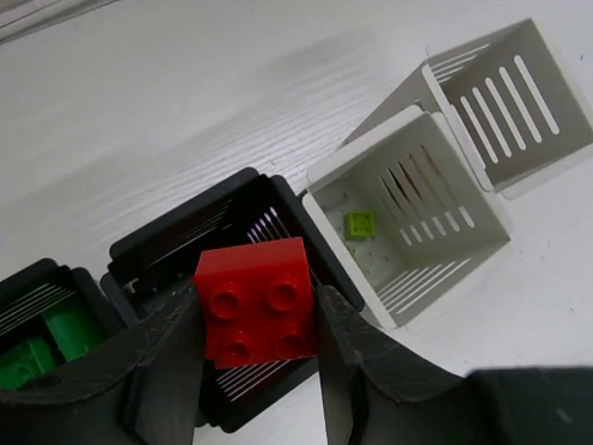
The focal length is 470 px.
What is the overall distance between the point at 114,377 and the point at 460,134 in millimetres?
200

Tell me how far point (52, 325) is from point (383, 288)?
195 mm

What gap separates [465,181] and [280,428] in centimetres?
18.1

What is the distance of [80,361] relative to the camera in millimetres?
84

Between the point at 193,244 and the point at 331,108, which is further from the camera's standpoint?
the point at 331,108

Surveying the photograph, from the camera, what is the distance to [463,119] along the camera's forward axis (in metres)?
0.328

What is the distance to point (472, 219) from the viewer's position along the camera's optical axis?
0.789 ft

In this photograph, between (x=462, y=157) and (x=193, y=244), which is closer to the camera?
(x=462, y=157)

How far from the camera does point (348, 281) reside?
0.652 feet

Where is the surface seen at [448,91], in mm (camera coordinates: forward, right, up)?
(325, 103, 89)

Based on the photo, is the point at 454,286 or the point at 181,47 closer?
the point at 454,286

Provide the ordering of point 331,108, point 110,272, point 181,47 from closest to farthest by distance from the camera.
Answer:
point 110,272, point 181,47, point 331,108

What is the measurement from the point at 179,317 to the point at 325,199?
215 mm

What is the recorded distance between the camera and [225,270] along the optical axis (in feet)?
0.434

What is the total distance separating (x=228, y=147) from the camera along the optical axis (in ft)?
1.011

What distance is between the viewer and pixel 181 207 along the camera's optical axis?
0.608ft

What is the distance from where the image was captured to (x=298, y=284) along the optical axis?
13.4 centimetres

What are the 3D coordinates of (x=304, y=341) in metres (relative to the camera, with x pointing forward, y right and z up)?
(0.135, 0.002, -0.035)

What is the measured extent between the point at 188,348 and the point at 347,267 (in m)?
0.102

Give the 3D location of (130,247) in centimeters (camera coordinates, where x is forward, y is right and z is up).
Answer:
(17.7, -6.4, -1.0)

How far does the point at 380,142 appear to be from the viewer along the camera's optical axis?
0.226m

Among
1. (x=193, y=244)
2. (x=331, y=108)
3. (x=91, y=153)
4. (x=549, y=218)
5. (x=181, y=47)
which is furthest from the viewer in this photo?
(x=549, y=218)

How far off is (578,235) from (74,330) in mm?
362
